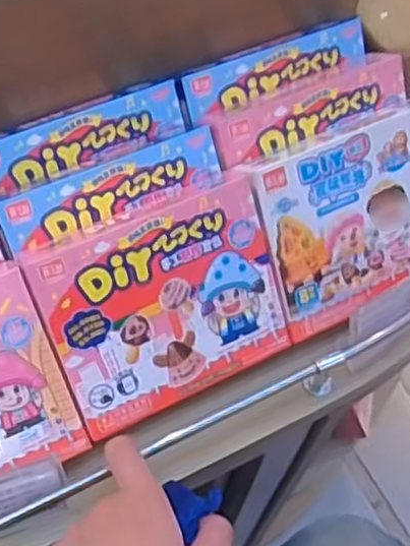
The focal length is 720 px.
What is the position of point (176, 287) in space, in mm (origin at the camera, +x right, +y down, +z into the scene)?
(-18, 9, 458)

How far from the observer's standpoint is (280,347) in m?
0.505

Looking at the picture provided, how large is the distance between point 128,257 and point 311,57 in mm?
222

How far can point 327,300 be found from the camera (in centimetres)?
51.3

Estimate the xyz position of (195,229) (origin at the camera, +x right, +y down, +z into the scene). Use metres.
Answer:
(-0.006, -0.027, 0.455)

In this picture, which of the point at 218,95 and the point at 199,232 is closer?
the point at 199,232

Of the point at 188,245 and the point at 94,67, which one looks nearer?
the point at 188,245

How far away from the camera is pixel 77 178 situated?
45.2 centimetres

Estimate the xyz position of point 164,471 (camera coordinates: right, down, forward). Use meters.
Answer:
(-0.027, 0.132, 0.478)

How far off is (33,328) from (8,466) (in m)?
0.087

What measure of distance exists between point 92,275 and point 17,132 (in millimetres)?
112

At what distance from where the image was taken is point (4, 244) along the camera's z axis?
0.447m

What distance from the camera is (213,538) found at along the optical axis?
399 millimetres

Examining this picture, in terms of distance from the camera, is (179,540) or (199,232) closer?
(179,540)

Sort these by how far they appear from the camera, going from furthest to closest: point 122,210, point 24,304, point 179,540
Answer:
1. point 122,210
2. point 24,304
3. point 179,540

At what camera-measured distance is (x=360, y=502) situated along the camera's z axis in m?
1.095

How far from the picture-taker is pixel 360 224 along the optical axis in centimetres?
51.0

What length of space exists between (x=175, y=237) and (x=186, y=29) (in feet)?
0.587

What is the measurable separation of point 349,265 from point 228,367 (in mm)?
112

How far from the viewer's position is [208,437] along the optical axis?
1.634ft

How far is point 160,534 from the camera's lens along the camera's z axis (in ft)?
1.230

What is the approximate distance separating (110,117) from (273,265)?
0.485 ft

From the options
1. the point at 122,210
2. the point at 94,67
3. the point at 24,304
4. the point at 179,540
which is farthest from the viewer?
the point at 94,67
